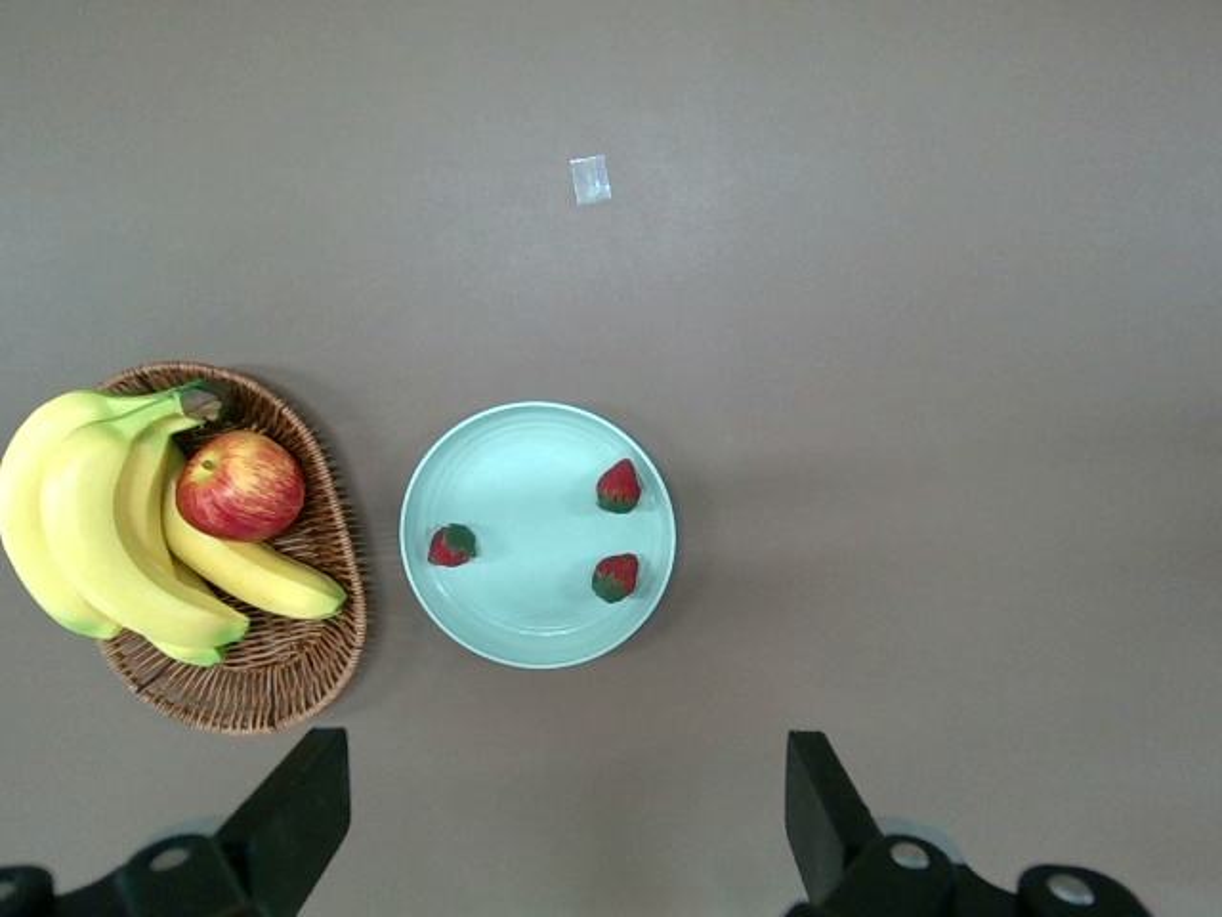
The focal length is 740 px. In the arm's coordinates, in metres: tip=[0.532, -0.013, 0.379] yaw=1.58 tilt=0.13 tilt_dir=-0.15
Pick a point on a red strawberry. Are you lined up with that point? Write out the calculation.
Red strawberry: pixel (617, 488)
Where the gripper would land: (612, 443)
Gap right in the picture ~ 0.004 m
Gap up in the picture ~ -0.028 m
Picture right, in the arm's axes = (cos(yaw), sin(yaw)) = (cos(1.58), sin(1.58)) = (-0.009, 1.000)
Picture up, in the arm's axes = (-sin(yaw), cos(yaw)) = (-1.000, -0.009)
Move = gap right * picture right + gap up * picture up = 0.004 * (-0.009, 1.000) + (-0.028) * (-1.000, -0.009) = (0.028, 0.004) m
New position = tip + move = (0.532, -0.013) + (0.028, 0.004) = (0.560, -0.009) m
Distance to move = sqrt(0.028**2 + 0.004**2) = 0.028 m
Lined up (within 0.02 m)? 0.028 >= 0.02, so no
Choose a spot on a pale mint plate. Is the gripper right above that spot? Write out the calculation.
Pale mint plate: pixel (516, 472)
Where the gripper would land: (612, 443)
Gap right in the picture ~ -0.071 m
Gap up in the picture ~ -0.023 m
Picture right, in the arm's axes = (cos(yaw), sin(yaw)) = (cos(1.58), sin(1.58)) = (-0.009, 1.000)
Picture up, in the arm's axes = (-sin(yaw), cos(yaw)) = (-1.000, -0.009)
Move = gap right * picture right + gap up * picture up = -0.071 * (-0.009, 1.000) + (-0.023) * (-1.000, -0.009) = (0.024, -0.071) m
New position = tip + move = (0.532, -0.013) + (0.024, -0.071) = (0.556, -0.084) m
Distance to move = sqrt(0.024**2 + (-0.071)**2) = 0.075 m
Lined up (within 0.02 m)? 0.075 >= 0.02, so no
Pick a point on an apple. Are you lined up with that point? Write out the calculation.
Apple: pixel (239, 491)
Where the gripper would land: (612, 443)
Gap right in the picture ~ -0.239 m
Gap up in the picture ~ -0.017 m
Picture right, in the arm's axes = (cos(yaw), sin(yaw)) = (cos(1.58), sin(1.58)) = (-0.009, 1.000)
Picture up, in the arm's axes = (-sin(yaw), cos(yaw)) = (-1.000, -0.009)
Move = gap right * picture right + gap up * picture up = -0.239 * (-0.009, 1.000) + (-0.017) * (-1.000, -0.009) = (0.019, -0.239) m
New position = tip + move = (0.532, -0.013) + (0.019, -0.239) = (0.551, -0.252) m
Distance to move = sqrt(0.019**2 + (-0.239)**2) = 0.240 m
Lined up (within 0.02 m)? 0.240 >= 0.02, so no
